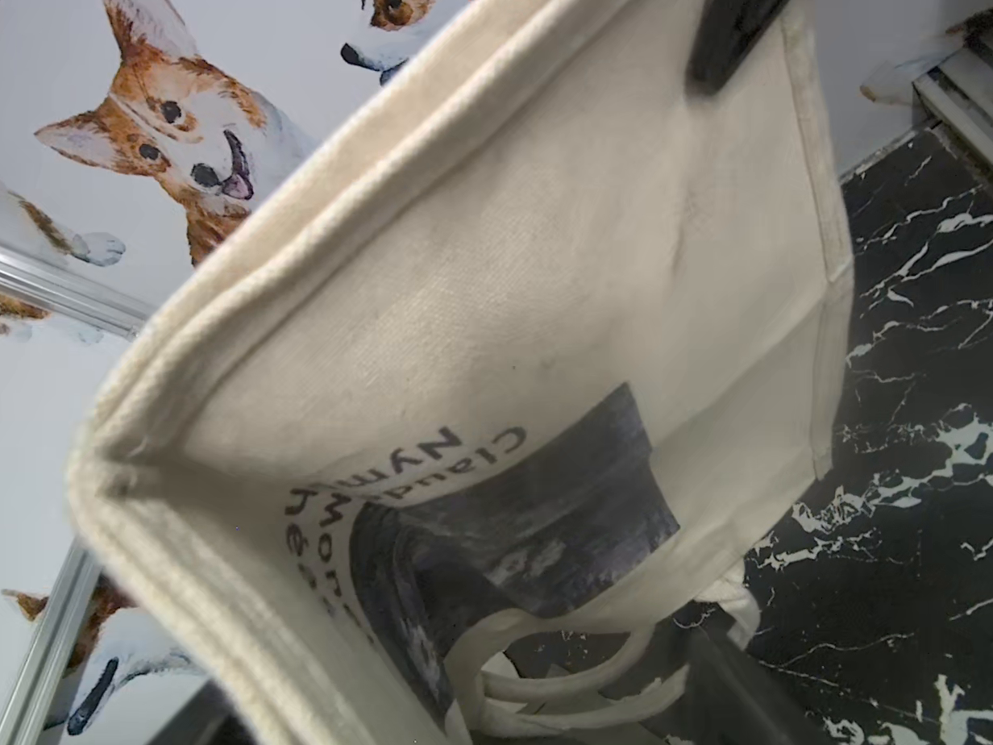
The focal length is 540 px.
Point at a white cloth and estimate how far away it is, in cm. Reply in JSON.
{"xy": [467, 414], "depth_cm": 12.8}
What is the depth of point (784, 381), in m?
0.219
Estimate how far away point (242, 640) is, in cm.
7.6
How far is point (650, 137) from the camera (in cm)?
12.5
